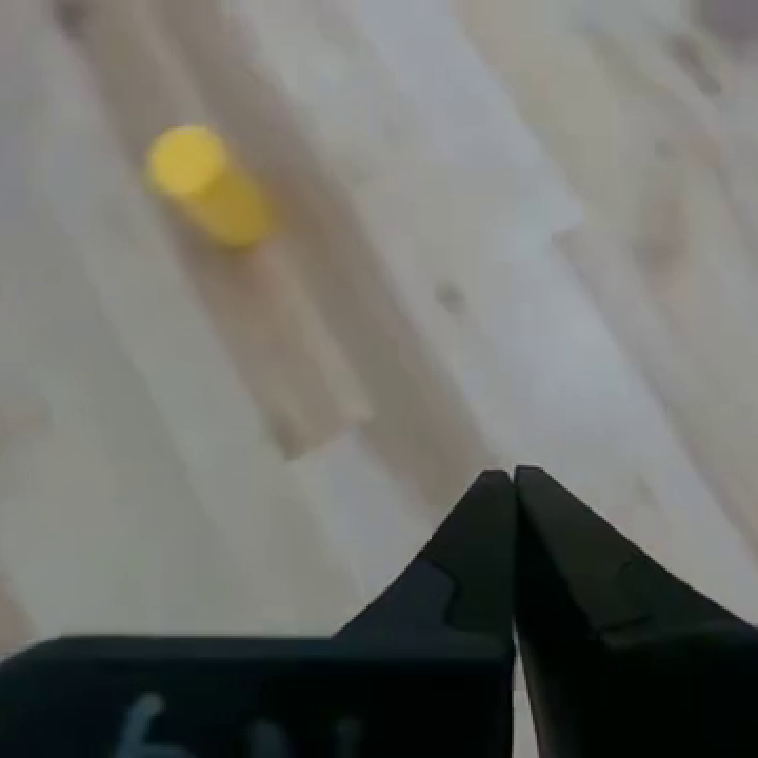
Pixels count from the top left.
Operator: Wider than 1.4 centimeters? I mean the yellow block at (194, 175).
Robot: Yes
